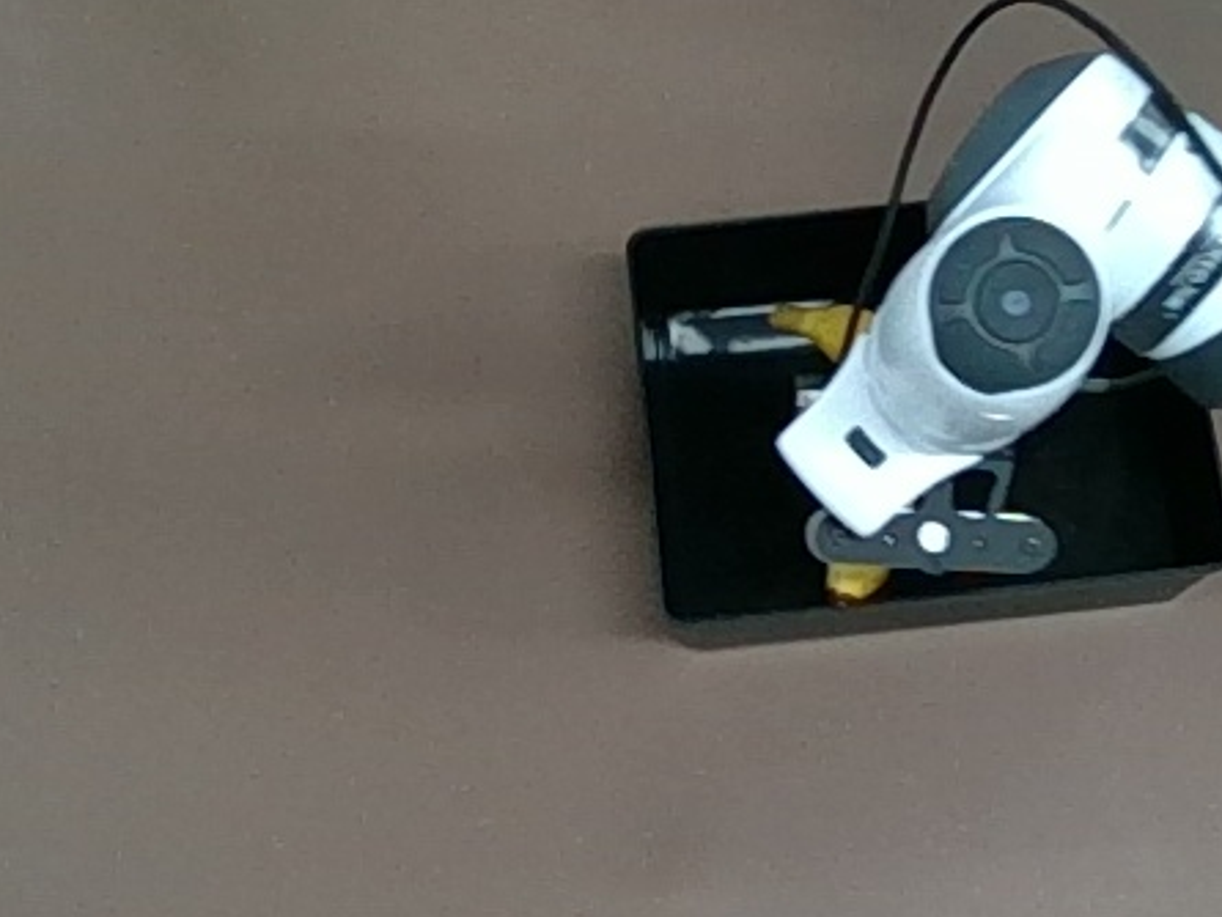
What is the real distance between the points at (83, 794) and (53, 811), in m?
0.02
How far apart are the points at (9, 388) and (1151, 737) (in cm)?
74.0
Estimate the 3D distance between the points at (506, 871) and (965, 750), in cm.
27.7
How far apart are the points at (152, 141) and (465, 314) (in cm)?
24.7
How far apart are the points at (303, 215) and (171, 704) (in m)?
0.33
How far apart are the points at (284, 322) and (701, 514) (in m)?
0.30
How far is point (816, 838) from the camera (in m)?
1.04
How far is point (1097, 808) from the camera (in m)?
1.05
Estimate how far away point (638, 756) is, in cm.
106.0
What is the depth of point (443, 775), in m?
1.05
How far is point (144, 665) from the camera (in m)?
1.07
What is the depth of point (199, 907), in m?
1.03
